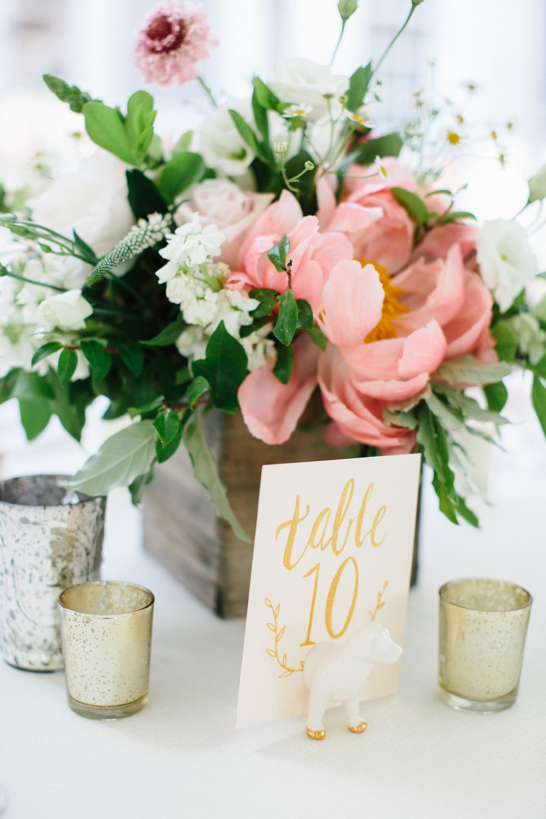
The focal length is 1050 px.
Input: Find the true width of the white ceramic bear figurine at column 345, row 674. Measure in centimetres. A rough figure will do.
Output: 4 cm
Input: For the log: distance between the pink peony at column 300, row 253 and the gold speckled votive cup at column 106, row 648? Measure in centimetres. A rough figure will do.
Output: 26 cm
Input: Would the gold speckled votive cup at column 106, row 648 go between two walls 2.6 cm apart? (yes/no)
Output: No
Input: Need depth of the table number card at column 325, row 573 from the camera. Measure in centimetres. A rough figure will do.
Output: 63 cm
Input: If I'm looking through this camera, how far away is the pink peony at column 300, row 253? Measure in centimetres. A rough figure will do.
Output: 62 cm
Input: I'd like the real length of the table number card at column 325, row 573, please. Measure in centimetres. A rough figure will do.
Output: 17 cm
Input: In the actual world, the table number card at column 325, row 573 is how far from the white ceramic bear figurine at column 345, row 674? Measure in centimetres. A rough figure will do.
Output: 6 cm
